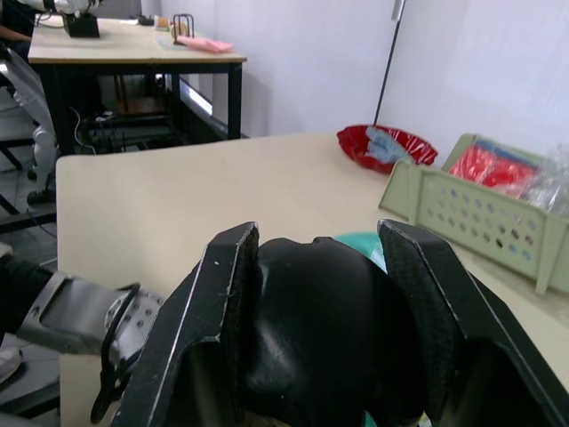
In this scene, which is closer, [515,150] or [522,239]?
[522,239]

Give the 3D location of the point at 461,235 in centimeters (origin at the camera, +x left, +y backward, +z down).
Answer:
(-27.3, -53.0, 3.7)

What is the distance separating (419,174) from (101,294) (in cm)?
46.4

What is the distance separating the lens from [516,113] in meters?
0.720

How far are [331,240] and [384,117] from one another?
1027 mm

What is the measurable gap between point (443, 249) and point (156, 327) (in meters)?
0.058

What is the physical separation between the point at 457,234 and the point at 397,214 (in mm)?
104

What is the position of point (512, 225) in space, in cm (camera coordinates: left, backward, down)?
(-31.6, -47.5, 2.0)

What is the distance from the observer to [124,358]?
278 mm

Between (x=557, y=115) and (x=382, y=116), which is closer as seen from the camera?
(x=557, y=115)

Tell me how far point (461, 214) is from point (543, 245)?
0.110 meters

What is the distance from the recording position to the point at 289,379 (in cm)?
6.2

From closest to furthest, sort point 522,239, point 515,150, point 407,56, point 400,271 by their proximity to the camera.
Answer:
point 400,271 → point 522,239 → point 515,150 → point 407,56

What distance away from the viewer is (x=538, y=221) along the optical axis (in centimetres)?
44.9

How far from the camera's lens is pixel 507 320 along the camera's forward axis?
60 millimetres

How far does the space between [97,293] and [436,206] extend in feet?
1.575

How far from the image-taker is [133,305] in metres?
0.304

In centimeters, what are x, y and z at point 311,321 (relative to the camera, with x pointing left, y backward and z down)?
(-0.5, -6.8, 2.2)

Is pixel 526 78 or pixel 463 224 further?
pixel 526 78

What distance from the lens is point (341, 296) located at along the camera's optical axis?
0.073 metres

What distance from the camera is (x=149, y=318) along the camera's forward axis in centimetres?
30.2

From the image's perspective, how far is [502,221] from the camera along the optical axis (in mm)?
483

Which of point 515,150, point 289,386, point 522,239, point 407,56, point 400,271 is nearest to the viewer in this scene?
point 289,386
